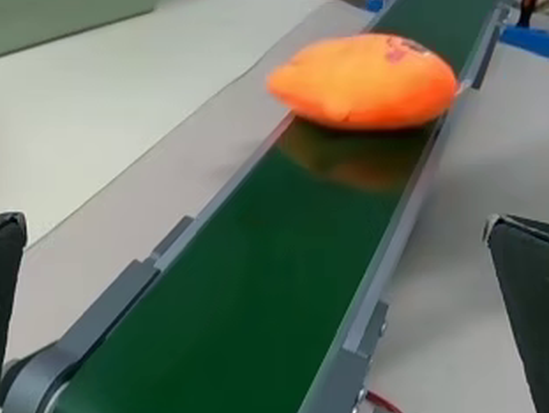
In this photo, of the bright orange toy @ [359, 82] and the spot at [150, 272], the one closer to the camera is the spot at [150, 272].
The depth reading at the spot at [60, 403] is 24 cm.
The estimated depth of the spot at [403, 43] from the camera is 39 cm.
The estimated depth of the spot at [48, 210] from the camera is 42 cm.
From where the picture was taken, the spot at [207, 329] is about 27 cm away.
